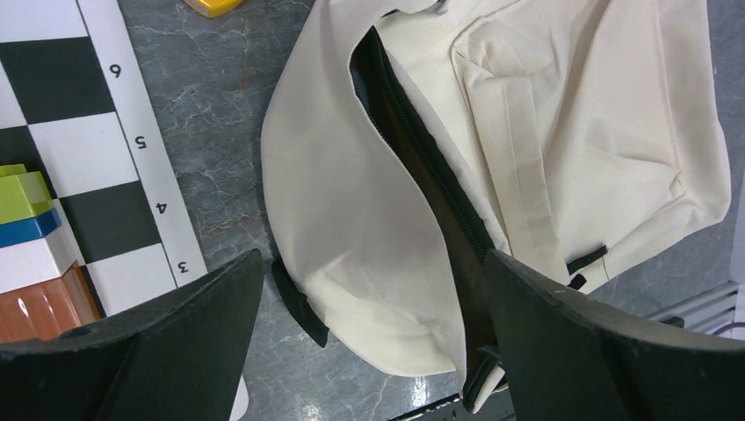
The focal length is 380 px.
How far is it from the fingertips to the bag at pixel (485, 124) (cm)? Just the number.

17.9

